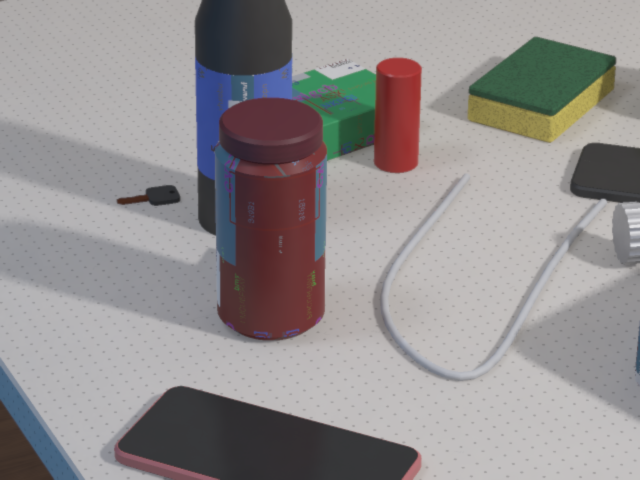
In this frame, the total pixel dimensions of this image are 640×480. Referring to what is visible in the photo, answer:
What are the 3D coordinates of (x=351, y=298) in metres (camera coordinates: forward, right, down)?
(1.336, 0.019, 0.035)

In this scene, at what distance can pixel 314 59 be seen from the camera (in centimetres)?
163.3

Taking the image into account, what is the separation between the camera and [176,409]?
3.987ft

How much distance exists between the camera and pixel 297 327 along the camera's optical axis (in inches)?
50.67

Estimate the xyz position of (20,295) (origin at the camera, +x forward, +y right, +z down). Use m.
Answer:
(1.335, -0.181, 0.034)

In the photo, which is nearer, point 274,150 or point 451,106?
point 274,150

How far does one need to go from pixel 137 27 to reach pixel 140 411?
1.710 feet

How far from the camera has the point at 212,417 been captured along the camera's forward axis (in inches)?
47.60

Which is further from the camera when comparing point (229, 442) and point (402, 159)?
point (402, 159)

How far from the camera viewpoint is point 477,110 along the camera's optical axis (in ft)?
5.04

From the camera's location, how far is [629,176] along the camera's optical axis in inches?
57.47

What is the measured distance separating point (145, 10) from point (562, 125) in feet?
1.21

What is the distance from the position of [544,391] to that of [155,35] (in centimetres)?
54.3

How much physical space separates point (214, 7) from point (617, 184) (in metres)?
0.30

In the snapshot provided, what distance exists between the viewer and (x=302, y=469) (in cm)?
116.7

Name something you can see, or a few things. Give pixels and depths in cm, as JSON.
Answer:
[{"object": "phone", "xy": [253, 444], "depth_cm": 118.7}, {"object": "cylinder", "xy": [397, 115], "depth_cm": 145.5}]

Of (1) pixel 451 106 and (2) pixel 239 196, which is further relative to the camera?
(1) pixel 451 106

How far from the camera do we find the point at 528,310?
1.32m
